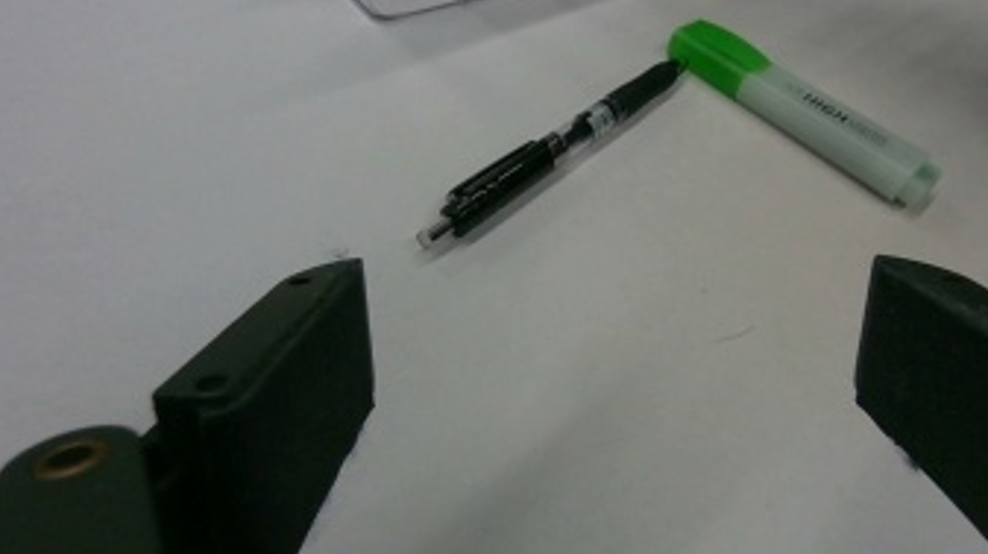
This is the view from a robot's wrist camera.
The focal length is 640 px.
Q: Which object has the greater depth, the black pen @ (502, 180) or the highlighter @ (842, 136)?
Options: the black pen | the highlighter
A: the highlighter
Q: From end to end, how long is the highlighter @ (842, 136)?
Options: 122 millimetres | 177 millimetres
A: 122 millimetres
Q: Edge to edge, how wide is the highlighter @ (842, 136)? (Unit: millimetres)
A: 21 millimetres
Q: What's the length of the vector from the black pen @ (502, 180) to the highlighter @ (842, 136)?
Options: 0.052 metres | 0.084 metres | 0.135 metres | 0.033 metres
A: 0.135 metres
